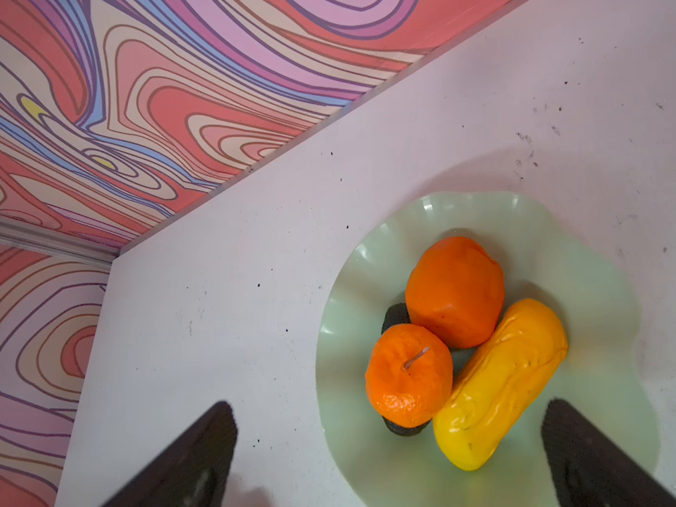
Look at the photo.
<question>displacement to the bowl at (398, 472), fingertip origin, gripper axes
Answer in cm. Format: JSON Use signs: + is left and up and forward.</question>
<answer>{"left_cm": -1.2, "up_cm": -16.3, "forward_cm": 7.6}</answer>
<question>how much further forward from fingertips to the orange at (408, 377)
Answer in cm. Format: JSON</question>
<answer>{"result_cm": 8.3}</answer>
<question>To get my fingers lined up with the orange at (408, 377), which way and how far do I move sideways? Answer in cm. Format: JSON Count left as positive.</question>
<answer>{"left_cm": -1.6}</answer>
